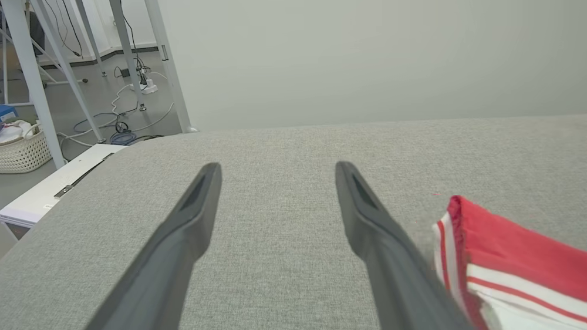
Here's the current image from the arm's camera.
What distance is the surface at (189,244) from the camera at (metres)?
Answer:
Roughly 0.074 m from the viewpoint.
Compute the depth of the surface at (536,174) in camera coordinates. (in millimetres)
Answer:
314 mm.
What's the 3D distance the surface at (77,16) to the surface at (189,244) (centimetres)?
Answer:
I get 296.2 cm.
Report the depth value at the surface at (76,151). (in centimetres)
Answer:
Approximately 120.0 cm.
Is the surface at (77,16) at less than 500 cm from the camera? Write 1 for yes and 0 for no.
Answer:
1
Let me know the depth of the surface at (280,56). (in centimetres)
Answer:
Close to 62.8 cm.
